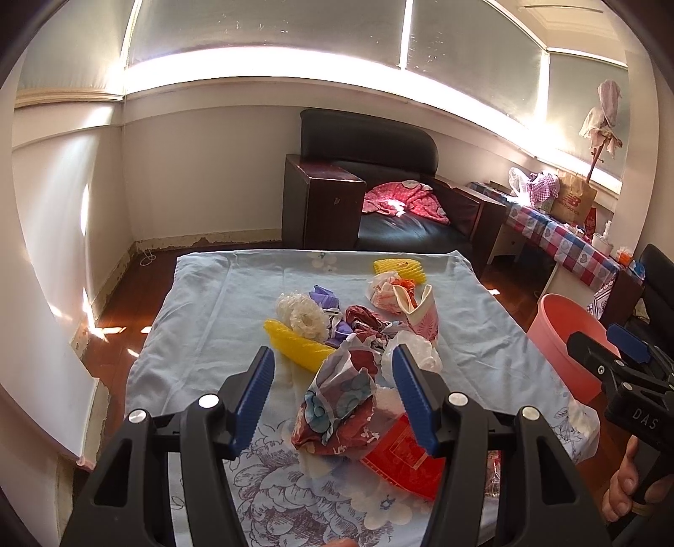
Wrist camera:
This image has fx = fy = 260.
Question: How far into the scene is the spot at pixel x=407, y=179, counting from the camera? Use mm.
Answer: 1277 mm.

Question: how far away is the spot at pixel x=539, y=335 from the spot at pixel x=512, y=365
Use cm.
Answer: 9.6 cm.

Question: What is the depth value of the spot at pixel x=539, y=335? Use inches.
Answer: 12.3 in.

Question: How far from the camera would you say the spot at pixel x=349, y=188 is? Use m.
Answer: 0.752 m.

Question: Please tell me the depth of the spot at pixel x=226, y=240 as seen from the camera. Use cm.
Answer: 145.1 cm.

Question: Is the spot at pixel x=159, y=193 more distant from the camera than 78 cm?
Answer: Yep.

